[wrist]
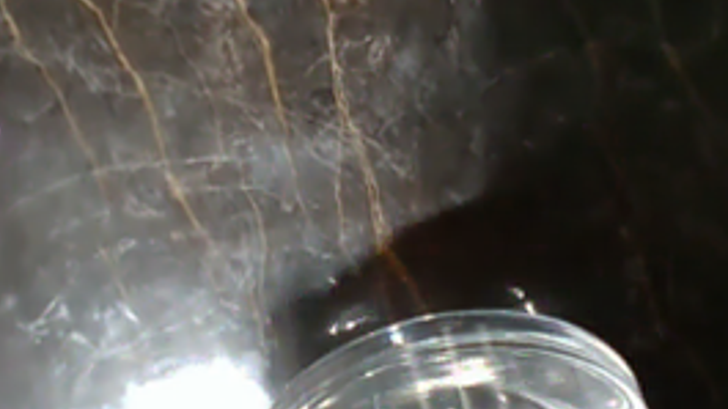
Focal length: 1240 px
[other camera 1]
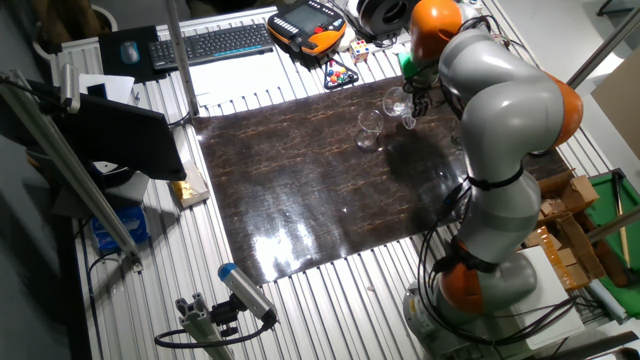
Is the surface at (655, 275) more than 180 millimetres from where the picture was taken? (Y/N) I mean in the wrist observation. Y.
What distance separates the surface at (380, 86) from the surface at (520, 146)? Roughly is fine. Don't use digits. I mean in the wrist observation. Forty-four millimetres.
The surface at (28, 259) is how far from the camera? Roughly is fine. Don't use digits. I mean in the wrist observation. Three hundred sixty millimetres.
